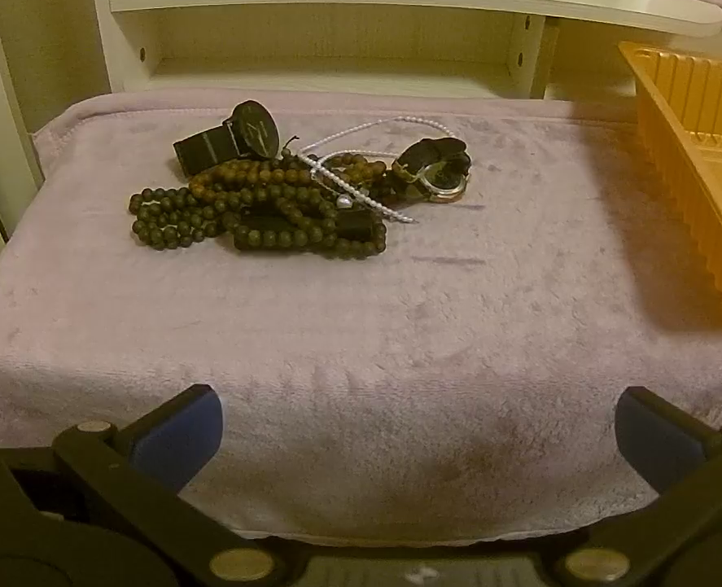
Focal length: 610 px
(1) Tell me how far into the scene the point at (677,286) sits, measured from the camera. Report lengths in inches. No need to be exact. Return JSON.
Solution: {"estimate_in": 12}
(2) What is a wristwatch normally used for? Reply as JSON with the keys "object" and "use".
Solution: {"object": "wristwatch", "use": "telling the time"}
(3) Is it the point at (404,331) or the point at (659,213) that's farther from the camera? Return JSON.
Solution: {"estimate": "point at (659,213)"}
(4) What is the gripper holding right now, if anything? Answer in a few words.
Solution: Nothing, it's empty.
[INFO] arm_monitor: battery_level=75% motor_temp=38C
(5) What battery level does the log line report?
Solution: The log line reports a battery level of 75%.
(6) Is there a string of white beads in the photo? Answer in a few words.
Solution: Yes, there is.
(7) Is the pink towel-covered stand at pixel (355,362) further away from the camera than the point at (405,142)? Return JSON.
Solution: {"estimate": false}
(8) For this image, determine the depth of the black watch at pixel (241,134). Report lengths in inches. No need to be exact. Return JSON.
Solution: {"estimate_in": 14}
